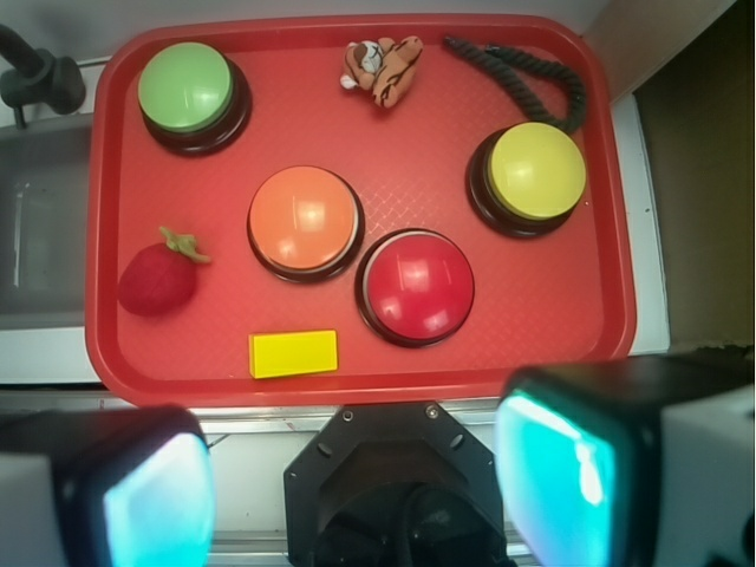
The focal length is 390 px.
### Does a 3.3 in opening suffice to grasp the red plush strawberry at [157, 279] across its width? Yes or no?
yes

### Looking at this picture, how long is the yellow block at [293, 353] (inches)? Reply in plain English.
Roughly 2.5 in at its longest.

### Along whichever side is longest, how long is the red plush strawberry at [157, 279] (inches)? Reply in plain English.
It measures roughly 2.6 in.

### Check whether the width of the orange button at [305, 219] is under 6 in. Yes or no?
yes

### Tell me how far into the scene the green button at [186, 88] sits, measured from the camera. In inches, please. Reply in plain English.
Its depth is about 10.6 in.

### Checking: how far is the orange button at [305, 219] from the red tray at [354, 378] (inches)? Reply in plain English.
Around 4.7 in.

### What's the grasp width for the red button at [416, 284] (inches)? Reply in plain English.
Around 3.2 in, I'd say.

